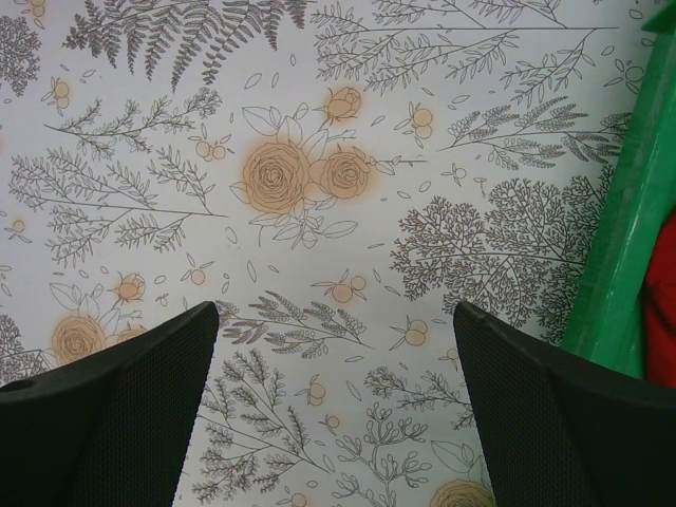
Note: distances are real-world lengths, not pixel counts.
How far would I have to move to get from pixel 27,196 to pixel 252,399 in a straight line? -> About 19.8 cm.
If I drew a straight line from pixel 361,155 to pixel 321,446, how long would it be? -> About 17.0 cm.
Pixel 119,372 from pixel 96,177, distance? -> About 21.9 cm.
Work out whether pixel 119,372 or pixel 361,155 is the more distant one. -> Pixel 361,155.
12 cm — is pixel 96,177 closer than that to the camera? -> No.
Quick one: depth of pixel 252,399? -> About 25.0 cm.
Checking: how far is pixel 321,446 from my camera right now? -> About 24.4 cm.
